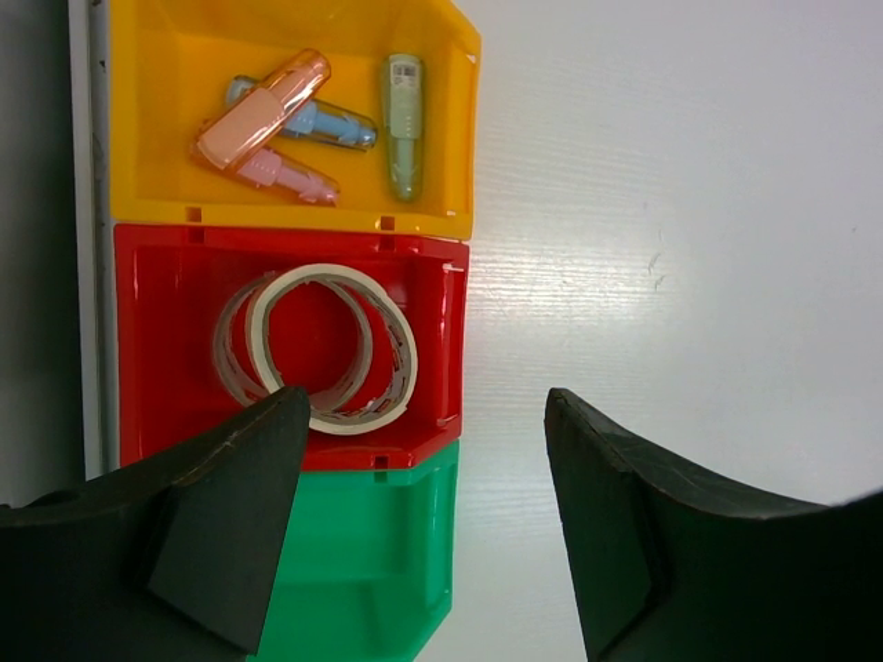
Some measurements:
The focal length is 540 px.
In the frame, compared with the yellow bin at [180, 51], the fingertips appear lower.
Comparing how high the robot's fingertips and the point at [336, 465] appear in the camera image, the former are higher.
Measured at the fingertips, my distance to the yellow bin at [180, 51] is 0.268 m.
